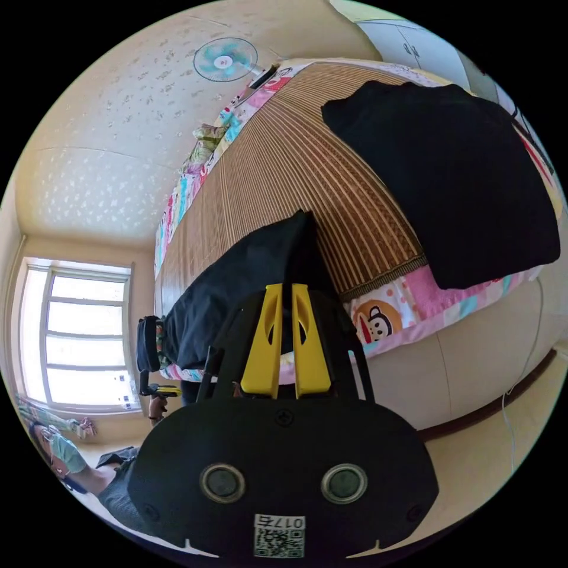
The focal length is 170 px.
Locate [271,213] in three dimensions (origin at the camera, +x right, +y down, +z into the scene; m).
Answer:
(-0.028, -0.153, 0.315)

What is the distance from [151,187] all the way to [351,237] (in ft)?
5.876

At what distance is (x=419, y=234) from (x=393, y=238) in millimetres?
33

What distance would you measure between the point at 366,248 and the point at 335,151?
0.182 metres

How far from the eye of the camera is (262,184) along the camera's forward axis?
342 millimetres

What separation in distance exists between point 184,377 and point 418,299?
91.6 cm

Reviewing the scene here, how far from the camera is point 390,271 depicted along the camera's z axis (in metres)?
0.169

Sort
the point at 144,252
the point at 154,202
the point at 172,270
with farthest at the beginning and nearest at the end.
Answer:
the point at 144,252, the point at 154,202, the point at 172,270

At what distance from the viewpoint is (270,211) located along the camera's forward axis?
0.319m

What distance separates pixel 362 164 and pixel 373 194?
56mm

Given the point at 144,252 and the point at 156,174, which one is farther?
the point at 144,252

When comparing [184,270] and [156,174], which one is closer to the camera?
[184,270]

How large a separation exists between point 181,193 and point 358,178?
1.303 m

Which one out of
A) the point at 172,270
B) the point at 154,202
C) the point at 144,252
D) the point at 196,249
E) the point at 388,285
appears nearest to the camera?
the point at 388,285

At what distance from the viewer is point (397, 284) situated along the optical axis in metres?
0.164

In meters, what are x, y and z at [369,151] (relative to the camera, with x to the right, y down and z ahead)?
(0.116, -0.190, 0.163)

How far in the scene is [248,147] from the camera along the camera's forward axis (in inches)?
16.14

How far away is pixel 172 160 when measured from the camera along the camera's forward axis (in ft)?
3.037

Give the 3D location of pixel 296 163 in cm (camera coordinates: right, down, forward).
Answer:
(2.1, -25.1, 27.2)

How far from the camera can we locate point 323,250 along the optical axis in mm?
233

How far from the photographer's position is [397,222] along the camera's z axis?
6.35 inches

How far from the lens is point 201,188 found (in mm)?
668

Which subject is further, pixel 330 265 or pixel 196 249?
pixel 196 249
